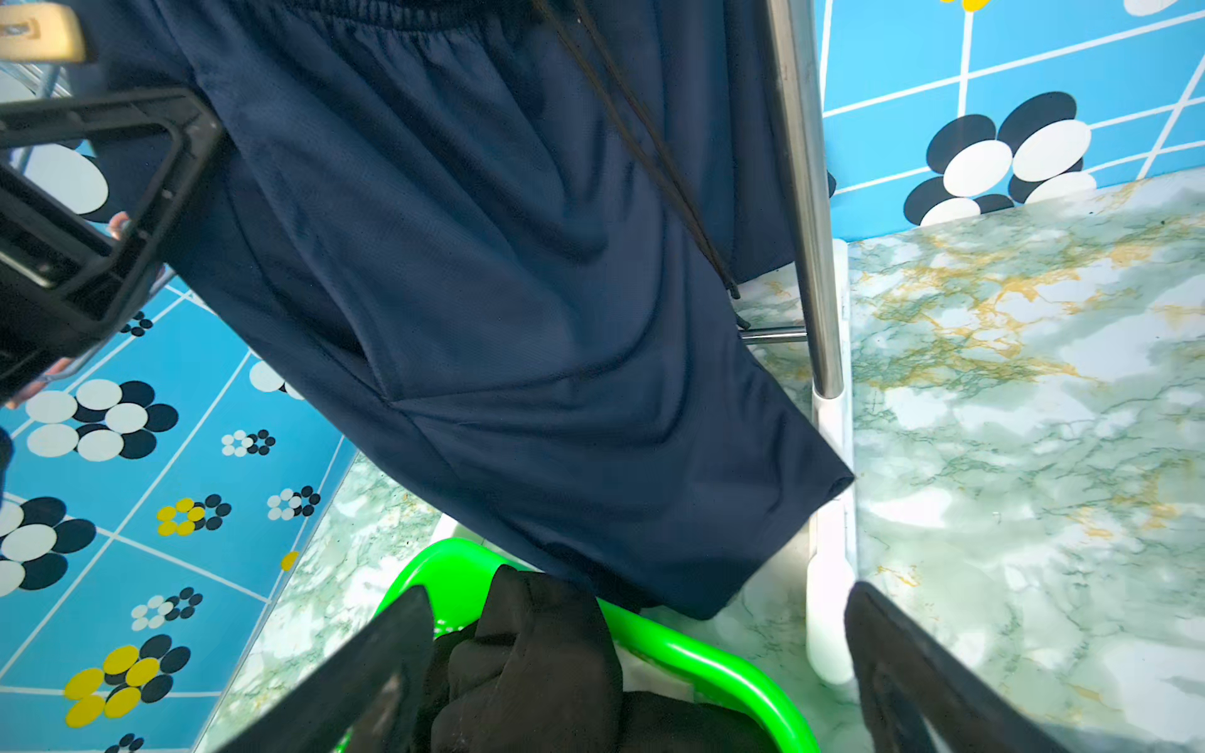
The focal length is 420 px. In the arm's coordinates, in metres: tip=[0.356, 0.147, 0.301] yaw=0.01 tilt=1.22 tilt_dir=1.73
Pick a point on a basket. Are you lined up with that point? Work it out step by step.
Basket: pixel (454, 568)
Where the gripper would land, going straight down: (767, 704)
Offset right in the image ≈ -0.269 m
Offset up in the image ≈ 0.105 m
Image right, in the arm's axes = (cos(yaw), sin(yaw)) = (cos(0.01), sin(0.01)) = (1.000, 0.010)
Image up, in the arm's axes = (-sin(yaw), cos(yaw)) = (-0.010, 1.000)
Move = offset right * image right + offset up * image up = -0.269 * (1.000, 0.010) + 0.105 * (-0.010, 1.000) = (-0.270, 0.102) m
Goal = tip + move = (0.356, 0.147) + (-0.270, 0.102) = (0.086, 0.249) m
Length of the move = sqrt((-0.270)^2 + 0.102^2) = 0.289 m
Lined up (within 0.02 m)? 0.289 >= 0.02, so no
